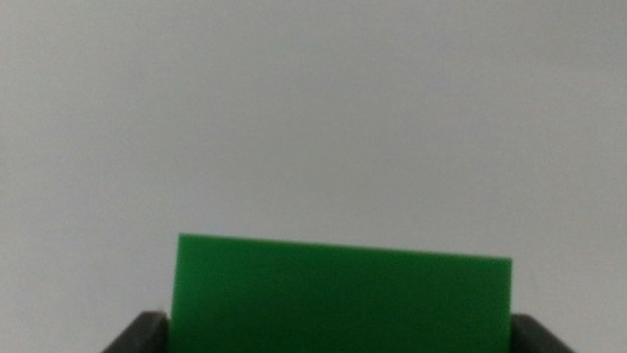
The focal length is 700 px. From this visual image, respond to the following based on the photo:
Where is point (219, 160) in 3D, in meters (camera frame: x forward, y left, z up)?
(0.411, 0.055, 0.010)

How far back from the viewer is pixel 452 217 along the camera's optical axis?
0.393 m

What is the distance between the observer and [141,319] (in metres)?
0.112

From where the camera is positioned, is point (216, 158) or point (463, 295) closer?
point (463, 295)

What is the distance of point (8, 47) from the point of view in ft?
1.463

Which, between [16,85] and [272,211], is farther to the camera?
[16,85]

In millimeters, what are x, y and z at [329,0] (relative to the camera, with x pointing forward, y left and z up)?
(452, -10, 112)

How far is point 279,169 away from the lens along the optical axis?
1.336ft

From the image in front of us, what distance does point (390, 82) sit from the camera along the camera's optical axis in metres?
0.426

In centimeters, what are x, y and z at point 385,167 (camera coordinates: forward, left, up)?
(40.5, -4.1, 0.5)

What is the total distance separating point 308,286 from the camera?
107mm

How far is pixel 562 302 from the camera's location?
1.223ft

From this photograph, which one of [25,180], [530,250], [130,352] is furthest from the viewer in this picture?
[25,180]

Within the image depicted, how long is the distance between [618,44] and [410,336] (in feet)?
1.246

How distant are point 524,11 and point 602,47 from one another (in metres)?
0.050

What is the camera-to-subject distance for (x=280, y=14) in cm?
44.8

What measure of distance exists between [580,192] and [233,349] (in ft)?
1.086

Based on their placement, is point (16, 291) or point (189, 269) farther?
point (16, 291)

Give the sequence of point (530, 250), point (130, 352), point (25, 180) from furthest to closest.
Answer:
point (25, 180)
point (530, 250)
point (130, 352)

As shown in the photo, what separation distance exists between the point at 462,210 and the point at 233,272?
302 millimetres

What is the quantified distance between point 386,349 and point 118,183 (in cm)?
32.8

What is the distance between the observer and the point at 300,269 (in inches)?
4.25

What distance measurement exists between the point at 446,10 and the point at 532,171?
0.383 ft
